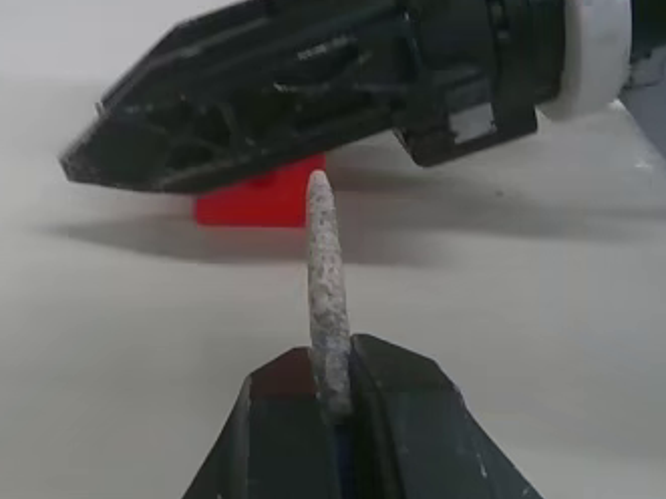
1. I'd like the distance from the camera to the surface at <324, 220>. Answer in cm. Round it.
13 cm
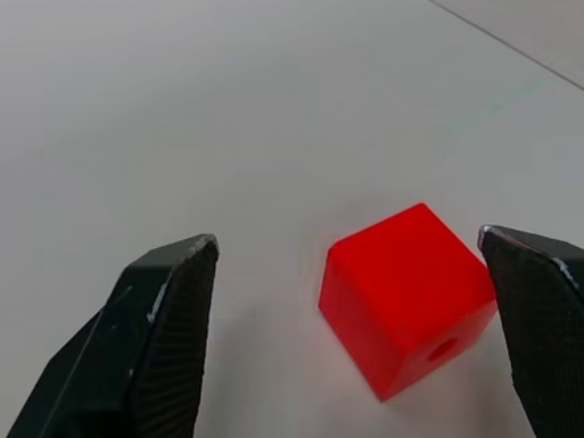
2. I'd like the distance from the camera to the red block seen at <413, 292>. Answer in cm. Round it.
10 cm
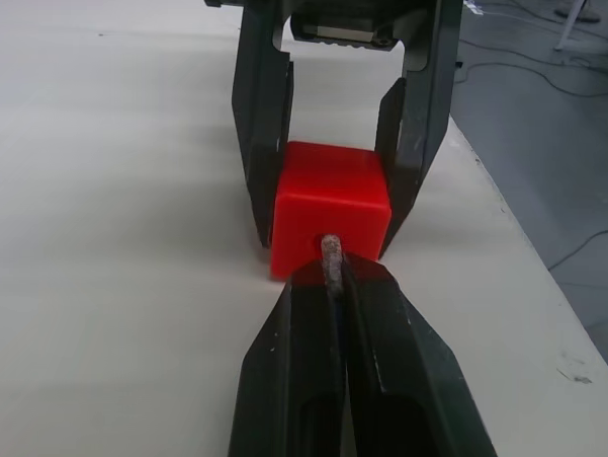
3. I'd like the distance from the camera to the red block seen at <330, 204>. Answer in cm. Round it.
11 cm
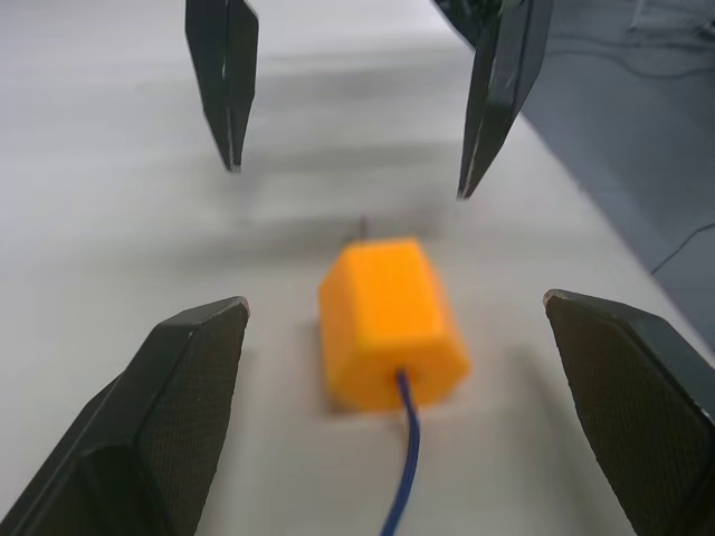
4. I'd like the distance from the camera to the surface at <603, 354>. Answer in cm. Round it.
8 cm
